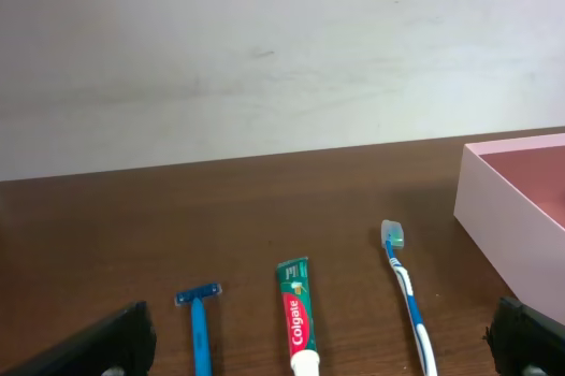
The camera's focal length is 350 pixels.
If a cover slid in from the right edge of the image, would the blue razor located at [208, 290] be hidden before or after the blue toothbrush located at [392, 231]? after
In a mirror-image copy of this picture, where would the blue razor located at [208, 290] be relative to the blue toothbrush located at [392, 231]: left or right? right
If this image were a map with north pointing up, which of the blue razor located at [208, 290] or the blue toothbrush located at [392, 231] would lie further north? the blue toothbrush
